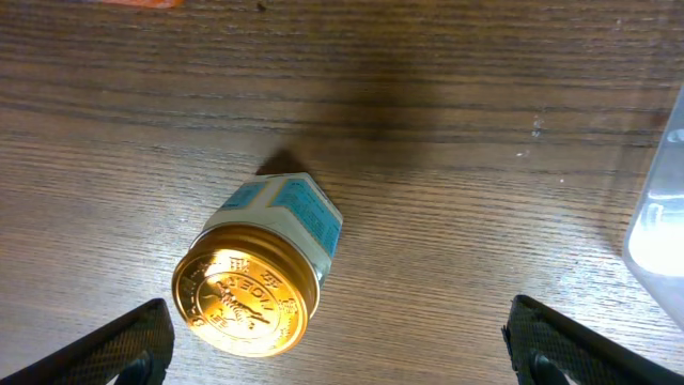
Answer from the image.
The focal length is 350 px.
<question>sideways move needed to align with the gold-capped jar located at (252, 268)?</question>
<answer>2.2 cm left</answer>
